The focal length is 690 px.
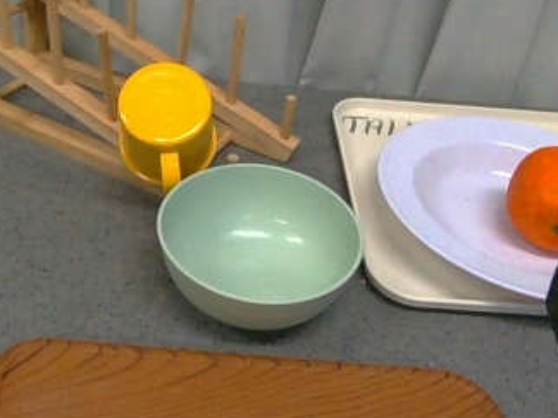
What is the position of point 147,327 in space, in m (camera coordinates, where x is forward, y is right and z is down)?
(0.456, -0.088, 0.078)

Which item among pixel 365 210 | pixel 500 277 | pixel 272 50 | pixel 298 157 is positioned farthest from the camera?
pixel 272 50

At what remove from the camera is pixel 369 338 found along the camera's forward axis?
1.580ft

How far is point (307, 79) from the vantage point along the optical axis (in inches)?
29.22

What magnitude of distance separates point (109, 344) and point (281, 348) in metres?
0.112

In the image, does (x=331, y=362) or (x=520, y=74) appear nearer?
(x=331, y=362)

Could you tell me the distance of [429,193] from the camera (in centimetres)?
61.5

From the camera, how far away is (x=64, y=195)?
21.78 inches

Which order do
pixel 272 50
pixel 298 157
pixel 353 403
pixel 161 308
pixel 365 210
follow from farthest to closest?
pixel 272 50, pixel 298 157, pixel 365 210, pixel 161 308, pixel 353 403

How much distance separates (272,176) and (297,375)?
0.151 meters

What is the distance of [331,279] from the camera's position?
1.548ft

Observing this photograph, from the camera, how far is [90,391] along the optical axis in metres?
0.400

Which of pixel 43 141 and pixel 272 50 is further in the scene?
pixel 272 50

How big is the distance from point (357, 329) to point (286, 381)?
7.7 cm

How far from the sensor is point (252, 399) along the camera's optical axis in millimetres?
414

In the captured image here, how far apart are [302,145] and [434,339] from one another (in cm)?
24.1

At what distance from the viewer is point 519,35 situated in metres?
0.712

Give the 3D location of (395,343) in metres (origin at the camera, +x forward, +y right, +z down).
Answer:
(0.481, 0.076, 0.089)

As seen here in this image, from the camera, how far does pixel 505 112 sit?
746 mm

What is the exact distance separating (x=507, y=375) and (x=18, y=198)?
0.381 metres

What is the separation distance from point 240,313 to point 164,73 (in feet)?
0.589

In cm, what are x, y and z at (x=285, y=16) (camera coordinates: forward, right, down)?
(68.1, 0.6, -19.3)

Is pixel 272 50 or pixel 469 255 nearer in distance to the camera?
pixel 469 255
